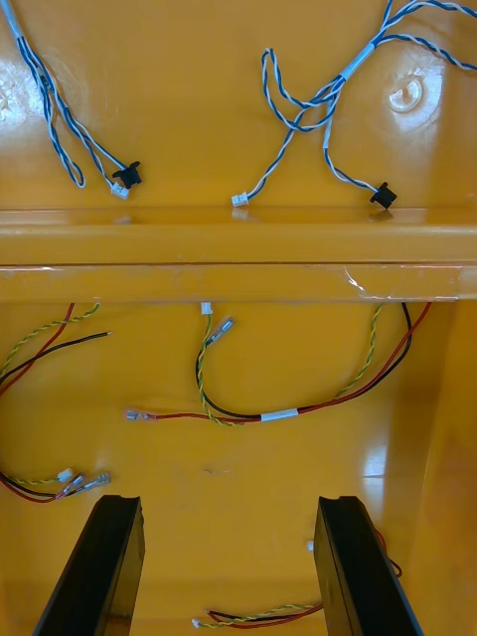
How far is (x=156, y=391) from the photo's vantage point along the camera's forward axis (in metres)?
0.24

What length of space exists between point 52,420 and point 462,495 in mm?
251

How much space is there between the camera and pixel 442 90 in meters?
0.19

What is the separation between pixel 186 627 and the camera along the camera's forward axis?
300 mm

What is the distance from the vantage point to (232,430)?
24.9 cm

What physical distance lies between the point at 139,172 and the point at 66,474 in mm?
194

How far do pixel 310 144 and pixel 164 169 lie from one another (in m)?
0.08

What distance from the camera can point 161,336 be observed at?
0.23 m

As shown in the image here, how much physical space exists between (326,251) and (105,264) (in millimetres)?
87

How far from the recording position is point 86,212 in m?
0.21

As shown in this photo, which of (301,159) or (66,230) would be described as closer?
(66,230)

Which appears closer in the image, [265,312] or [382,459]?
[265,312]

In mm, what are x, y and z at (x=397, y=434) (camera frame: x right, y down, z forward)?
(108, 76, 253)

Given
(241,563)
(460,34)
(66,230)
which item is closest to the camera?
(66,230)

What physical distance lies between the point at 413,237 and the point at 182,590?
0.29 meters

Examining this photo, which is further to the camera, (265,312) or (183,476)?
(183,476)

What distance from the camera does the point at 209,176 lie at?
20.4 centimetres

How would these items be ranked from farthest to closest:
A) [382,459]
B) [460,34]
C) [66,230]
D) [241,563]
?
[241,563], [382,459], [460,34], [66,230]

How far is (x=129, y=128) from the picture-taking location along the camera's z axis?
0.645 feet

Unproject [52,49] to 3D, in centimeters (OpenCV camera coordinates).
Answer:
(-8.5, -12.8, 18.5)

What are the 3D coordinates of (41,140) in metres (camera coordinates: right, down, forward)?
(-0.096, -0.090, 0.198)

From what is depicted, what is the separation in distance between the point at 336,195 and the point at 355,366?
0.331 ft

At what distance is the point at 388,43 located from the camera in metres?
0.19
